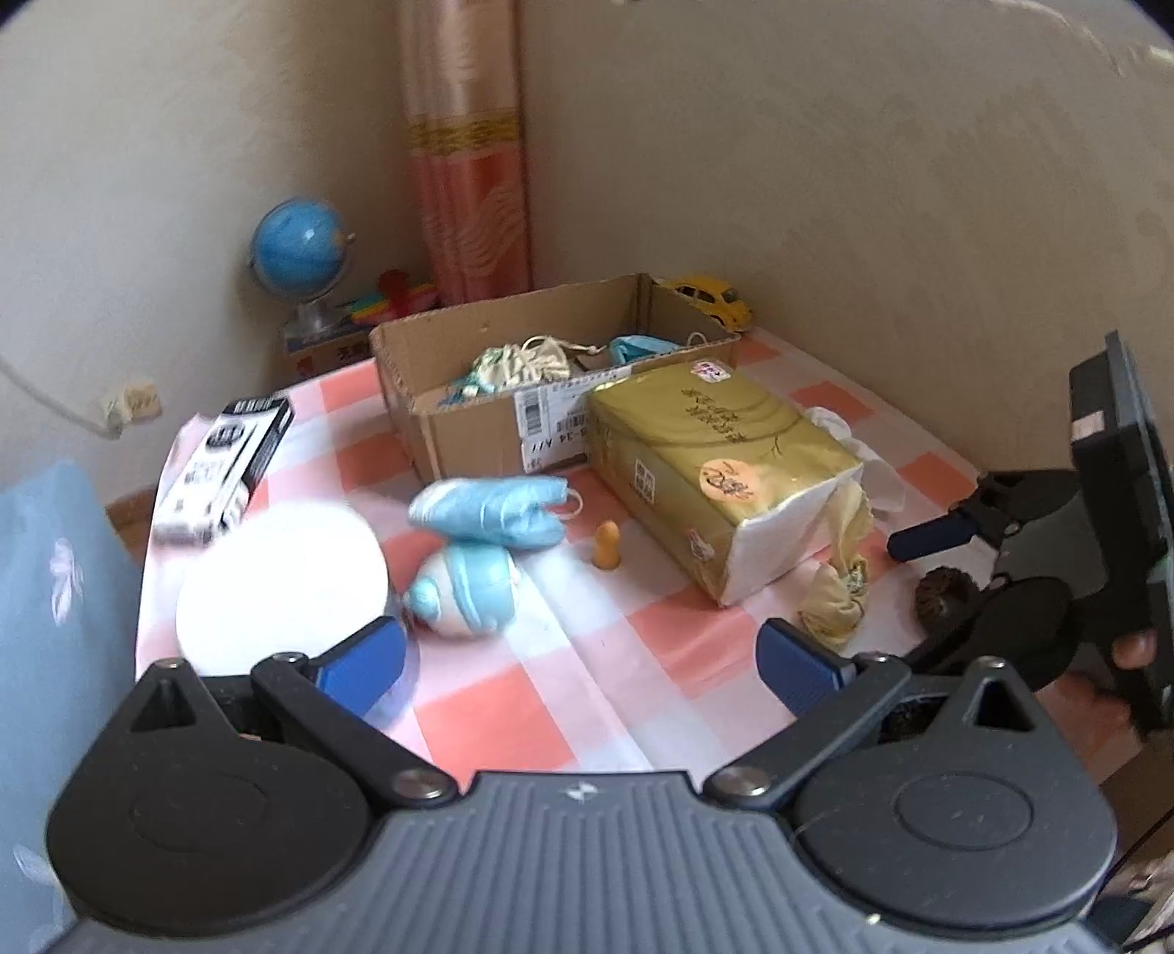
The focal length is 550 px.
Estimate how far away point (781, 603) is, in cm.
26.5
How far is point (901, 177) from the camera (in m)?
0.318
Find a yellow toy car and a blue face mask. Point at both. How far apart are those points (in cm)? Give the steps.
Yellow toy car: at (715, 296), depth ~ 49.5 cm
Blue face mask: at (503, 511), depth ~ 23.0 cm
Offset across the image ~ 25.7 cm
Depth offset = 49.5 - 23.0 = 26.5 cm
Total distance = sqrt(offset across the image**2 + depth offset**2) = sqrt(25.7**2 + 26.5**2) = 36.9 cm
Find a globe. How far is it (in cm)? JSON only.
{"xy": [299, 243], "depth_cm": 85.6}
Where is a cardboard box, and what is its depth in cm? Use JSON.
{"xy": [527, 428], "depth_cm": 31.6}
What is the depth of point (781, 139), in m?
0.399
